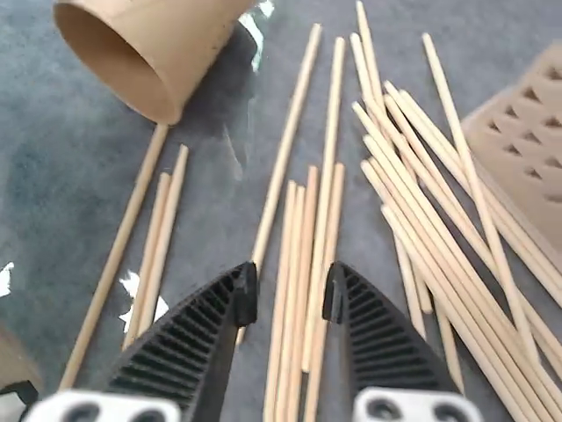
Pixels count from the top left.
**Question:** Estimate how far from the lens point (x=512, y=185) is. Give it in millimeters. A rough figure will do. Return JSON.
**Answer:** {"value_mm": 225}

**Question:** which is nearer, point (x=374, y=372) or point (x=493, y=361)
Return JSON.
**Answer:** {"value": "point (x=374, y=372)"}

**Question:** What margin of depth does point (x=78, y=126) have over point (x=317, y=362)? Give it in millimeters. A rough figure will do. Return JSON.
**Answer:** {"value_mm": 32}

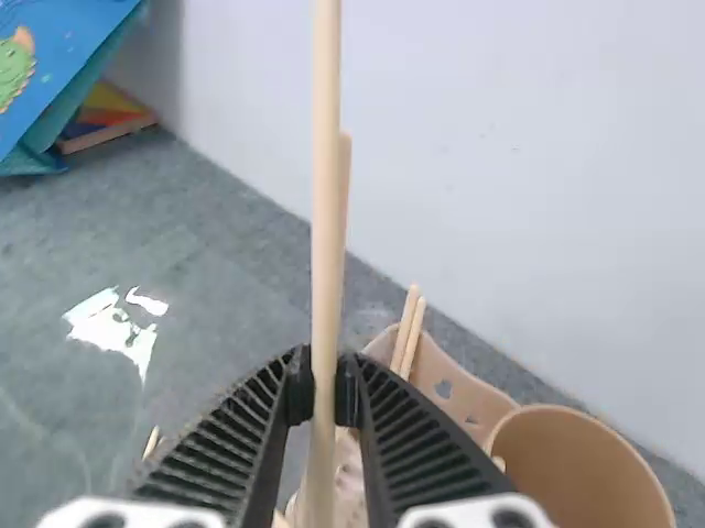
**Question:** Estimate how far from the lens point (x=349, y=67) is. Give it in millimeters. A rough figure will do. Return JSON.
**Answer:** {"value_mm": 416}

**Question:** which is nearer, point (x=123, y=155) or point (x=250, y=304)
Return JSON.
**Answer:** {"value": "point (x=250, y=304)"}

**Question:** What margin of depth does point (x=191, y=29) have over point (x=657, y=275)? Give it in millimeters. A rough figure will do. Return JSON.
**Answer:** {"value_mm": 120}

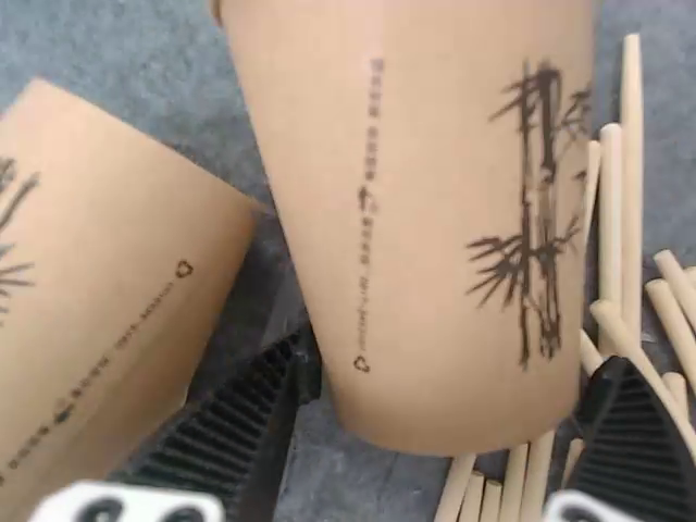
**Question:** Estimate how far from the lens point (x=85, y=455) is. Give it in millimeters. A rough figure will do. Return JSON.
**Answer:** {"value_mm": 98}

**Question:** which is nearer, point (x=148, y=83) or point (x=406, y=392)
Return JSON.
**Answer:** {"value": "point (x=406, y=392)"}

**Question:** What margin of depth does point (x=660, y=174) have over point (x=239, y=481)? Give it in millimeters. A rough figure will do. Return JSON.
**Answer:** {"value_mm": 59}

